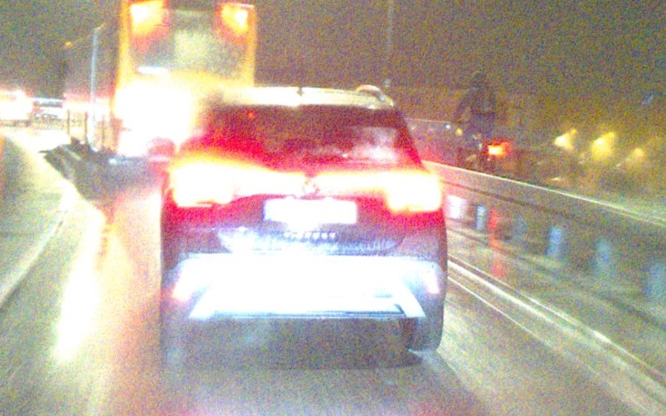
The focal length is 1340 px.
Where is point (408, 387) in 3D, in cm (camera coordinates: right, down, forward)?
(39, 89, 709)

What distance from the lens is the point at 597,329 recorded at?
8532 millimetres

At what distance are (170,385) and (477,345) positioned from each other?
1.64 metres

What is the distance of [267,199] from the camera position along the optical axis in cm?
702

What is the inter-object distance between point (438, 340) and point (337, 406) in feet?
2.25

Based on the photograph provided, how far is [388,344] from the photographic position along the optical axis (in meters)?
7.29

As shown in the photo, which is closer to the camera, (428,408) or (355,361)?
(428,408)

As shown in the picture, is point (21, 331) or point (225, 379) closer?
point (225, 379)

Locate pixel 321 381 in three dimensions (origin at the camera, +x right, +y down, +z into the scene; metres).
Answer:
(-0.06, 0.85, 7.01)

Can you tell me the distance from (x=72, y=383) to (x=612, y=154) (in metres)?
12.6

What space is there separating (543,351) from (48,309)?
137 inches

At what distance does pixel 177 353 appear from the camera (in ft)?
22.9

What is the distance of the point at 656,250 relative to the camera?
9.09 meters

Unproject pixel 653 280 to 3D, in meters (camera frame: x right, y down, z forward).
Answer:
(2.32, 0.50, 9.83)

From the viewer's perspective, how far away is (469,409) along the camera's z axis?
6866mm

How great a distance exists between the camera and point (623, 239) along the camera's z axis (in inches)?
379

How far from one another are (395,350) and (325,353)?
0.52 metres

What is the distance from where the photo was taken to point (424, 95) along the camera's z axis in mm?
7240

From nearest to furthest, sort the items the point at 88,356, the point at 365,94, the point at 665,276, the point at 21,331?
the point at 365,94 → the point at 88,356 → the point at 21,331 → the point at 665,276

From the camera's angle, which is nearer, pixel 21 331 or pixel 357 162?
pixel 357 162

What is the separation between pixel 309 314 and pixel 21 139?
168 feet

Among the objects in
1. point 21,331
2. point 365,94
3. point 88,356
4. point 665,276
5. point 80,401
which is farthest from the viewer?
point 665,276

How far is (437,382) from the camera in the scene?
7.19 metres
